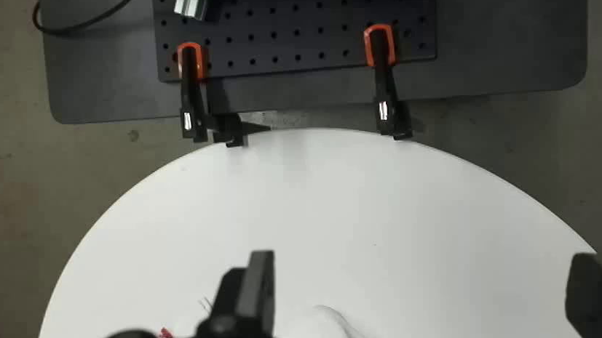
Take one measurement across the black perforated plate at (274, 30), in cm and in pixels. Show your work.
Actual size ~ 30.3 cm
Edges: (154, 16), (435, 10)
Size in the image = sqrt((435 - 154)**2 + (16 - 10)**2) = 281 px
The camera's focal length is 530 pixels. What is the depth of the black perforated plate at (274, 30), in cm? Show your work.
Distance = focal length * actual size / size in the image = 530 * 30.3 / 281 = 57.1 cm
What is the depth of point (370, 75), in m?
0.547
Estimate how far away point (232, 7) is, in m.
0.566
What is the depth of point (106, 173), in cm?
159.8
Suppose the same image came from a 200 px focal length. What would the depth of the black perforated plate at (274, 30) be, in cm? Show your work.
Distance = focal length * actual size / size in the image = 200 * 30.3 / 281 = 21.6 cm
